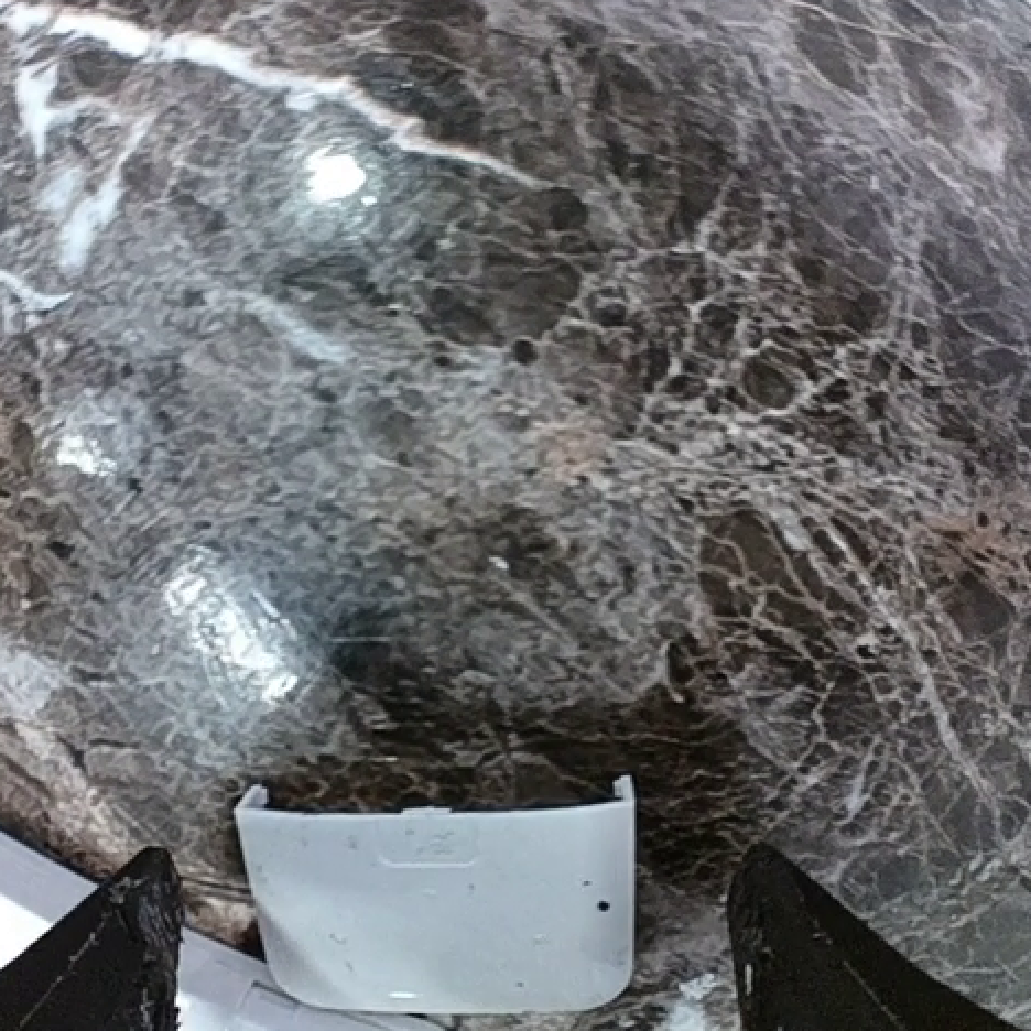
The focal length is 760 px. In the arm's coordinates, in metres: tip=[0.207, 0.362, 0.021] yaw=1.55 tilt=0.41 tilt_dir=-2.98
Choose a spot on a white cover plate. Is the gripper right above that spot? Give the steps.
White cover plate: at (417, 910)
Where the gripper would land: (455, 893)
Offset right in the image ≈ -0.005 m
Offset up in the image ≈ -0.003 m
Image right, in the arm's axes = (cos(yaw), sin(yaw)) = (cos(1.55), sin(1.55)) = (0.021, 1.000)
Image up, in the arm's axes = (-sin(yaw), cos(yaw)) = (-1.000, 0.021)
Move = offset right * image right + offset up * image up = -0.005 * (0.021, 1.000) + (-0.003) * (-1.000, 0.021) = (0.003, -0.005) m
Goal = tip + move = (0.207, 0.362) + (0.003, -0.005) = (0.210, 0.357) m
Length of the move = sqrt(0.003^2 + (-0.005)^2) = 0.006 m
Lined up (within 0.02 m)? 0.006 < 0.02, so yes
